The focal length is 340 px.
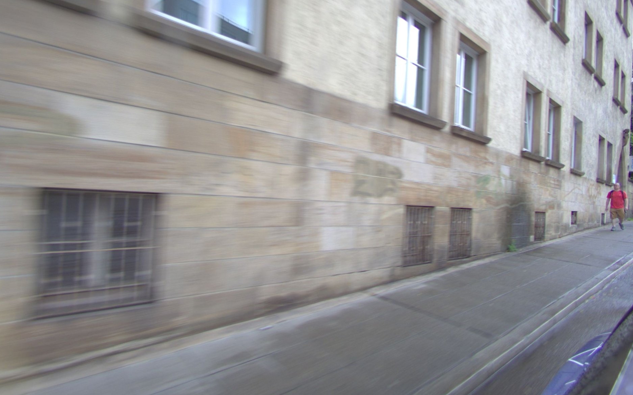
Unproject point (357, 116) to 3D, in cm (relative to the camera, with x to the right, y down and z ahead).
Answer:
(55, -105, 455)

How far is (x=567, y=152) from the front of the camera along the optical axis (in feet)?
35.2

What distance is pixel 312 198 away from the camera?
408 cm

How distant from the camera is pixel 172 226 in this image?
3028 millimetres

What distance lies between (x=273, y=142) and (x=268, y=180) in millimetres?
411

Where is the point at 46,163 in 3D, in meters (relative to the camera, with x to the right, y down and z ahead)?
(-1.99, -0.24, 2.43)

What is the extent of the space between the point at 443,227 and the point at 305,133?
11.0 feet

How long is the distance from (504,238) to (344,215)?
514 centimetres

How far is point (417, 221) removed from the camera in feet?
18.8

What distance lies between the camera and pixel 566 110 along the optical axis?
34.8ft

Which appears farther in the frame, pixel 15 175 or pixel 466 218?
pixel 466 218

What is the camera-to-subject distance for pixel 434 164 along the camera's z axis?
582 cm

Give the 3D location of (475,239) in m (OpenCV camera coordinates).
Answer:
(3.17, 0.82, 6.82)

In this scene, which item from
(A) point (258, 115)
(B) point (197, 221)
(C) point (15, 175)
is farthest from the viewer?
(A) point (258, 115)

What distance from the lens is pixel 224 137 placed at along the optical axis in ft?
10.9

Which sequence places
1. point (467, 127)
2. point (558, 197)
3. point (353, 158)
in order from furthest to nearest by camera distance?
1. point (558, 197)
2. point (467, 127)
3. point (353, 158)

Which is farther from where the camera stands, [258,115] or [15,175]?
[258,115]

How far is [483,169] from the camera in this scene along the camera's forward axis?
7.02 meters

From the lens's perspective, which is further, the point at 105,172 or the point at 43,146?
the point at 105,172

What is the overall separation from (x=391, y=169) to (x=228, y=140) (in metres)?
2.63

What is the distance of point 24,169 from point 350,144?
3357 millimetres

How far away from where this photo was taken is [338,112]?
14.2ft

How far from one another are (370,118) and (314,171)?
1293mm
